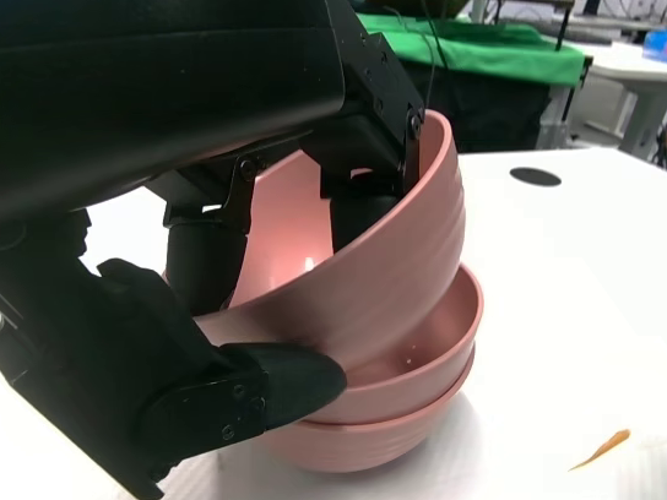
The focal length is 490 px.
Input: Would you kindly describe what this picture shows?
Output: A black robotic hand is gripping a tilted pink bowl above other pink bowls on a white table, with a green-covered table in the background.
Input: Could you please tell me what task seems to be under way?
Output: Stacking or unstacking bowls
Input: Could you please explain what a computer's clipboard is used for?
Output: It temporarily holds copied or cut content so that it can be pasted elsewhere.
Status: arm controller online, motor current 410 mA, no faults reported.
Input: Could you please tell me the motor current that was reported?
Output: 410 mA
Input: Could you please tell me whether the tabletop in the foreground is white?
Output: Yes, the tabletop is white.
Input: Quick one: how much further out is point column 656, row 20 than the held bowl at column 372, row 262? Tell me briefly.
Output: Something like 236.6 cm.
